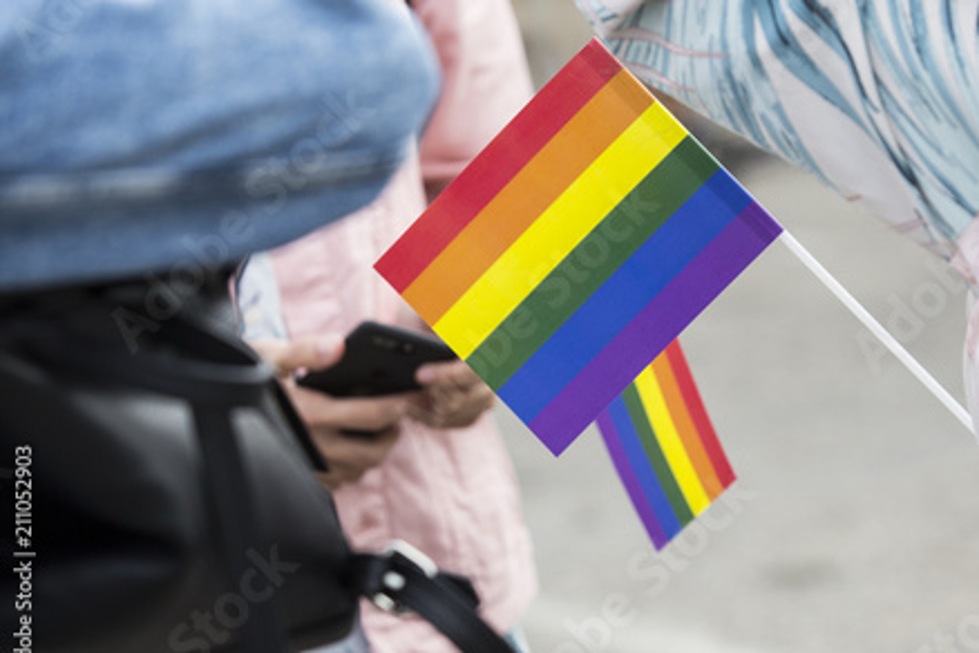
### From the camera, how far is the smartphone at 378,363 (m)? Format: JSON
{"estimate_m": 2.05}

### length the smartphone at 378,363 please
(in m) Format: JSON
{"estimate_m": 0.12}

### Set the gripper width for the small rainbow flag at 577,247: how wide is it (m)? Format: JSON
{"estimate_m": 0.22}

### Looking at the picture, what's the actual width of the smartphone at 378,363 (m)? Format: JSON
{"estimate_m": 0.06}

